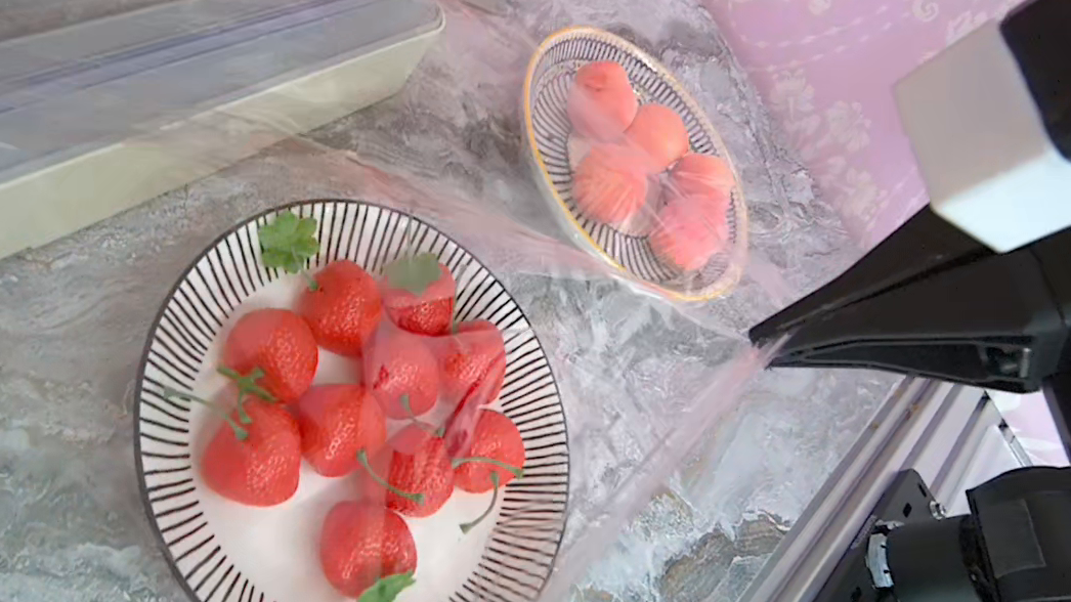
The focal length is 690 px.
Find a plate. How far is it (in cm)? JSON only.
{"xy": [240, 554], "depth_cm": 27.2}
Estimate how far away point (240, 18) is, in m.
0.315
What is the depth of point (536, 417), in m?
0.356
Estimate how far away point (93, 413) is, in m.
0.281
